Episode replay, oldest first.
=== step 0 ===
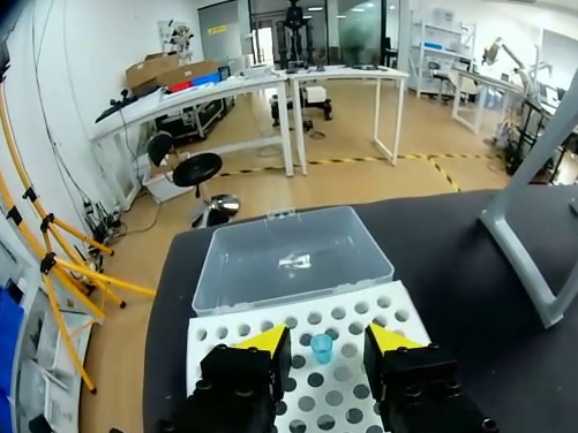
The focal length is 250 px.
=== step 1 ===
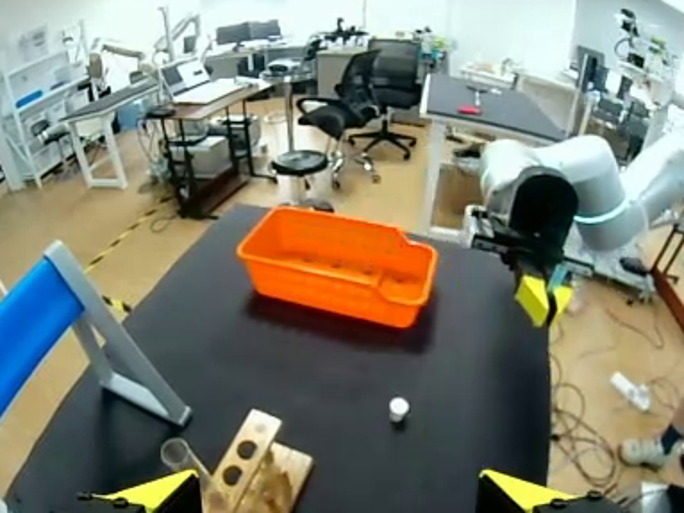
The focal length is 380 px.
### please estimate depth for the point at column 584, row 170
approx. 0.405 m

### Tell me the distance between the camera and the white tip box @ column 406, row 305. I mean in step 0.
approx. 0.116 m

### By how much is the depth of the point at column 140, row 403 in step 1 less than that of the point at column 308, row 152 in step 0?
1.653 m

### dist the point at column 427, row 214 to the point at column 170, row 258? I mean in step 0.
approx. 0.307 m

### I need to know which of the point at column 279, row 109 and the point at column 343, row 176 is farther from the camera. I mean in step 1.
the point at column 279, row 109

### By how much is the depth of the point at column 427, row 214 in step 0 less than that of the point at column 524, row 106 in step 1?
1.743 m

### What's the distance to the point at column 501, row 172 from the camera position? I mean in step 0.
approx. 1.599 m

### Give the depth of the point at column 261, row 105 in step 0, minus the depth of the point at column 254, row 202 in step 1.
1.108 m

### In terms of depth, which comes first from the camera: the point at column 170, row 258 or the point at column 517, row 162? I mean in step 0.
the point at column 170, row 258

